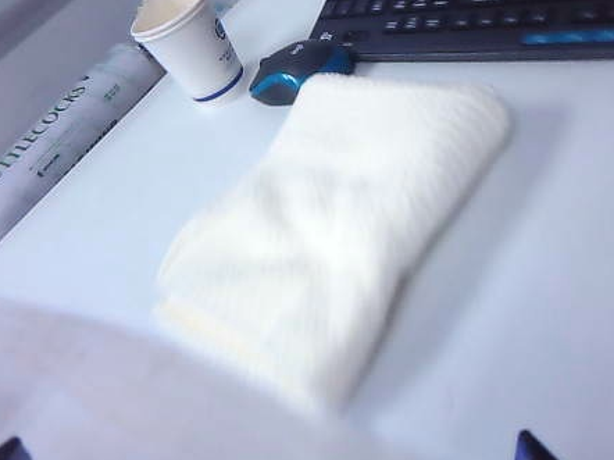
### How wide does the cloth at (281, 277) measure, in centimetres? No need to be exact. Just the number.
19

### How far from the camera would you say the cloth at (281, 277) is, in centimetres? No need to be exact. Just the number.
33

